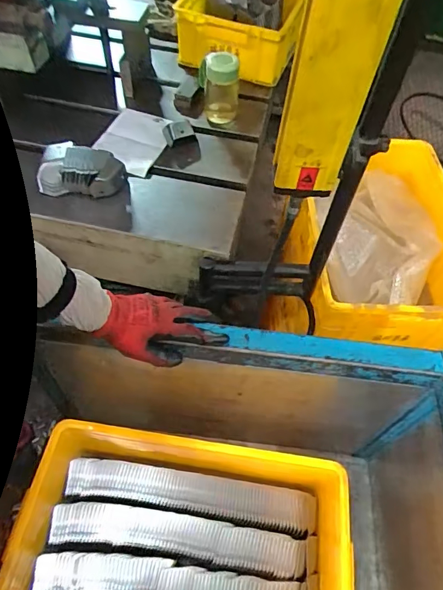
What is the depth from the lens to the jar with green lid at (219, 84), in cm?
89.4
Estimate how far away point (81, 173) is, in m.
0.749
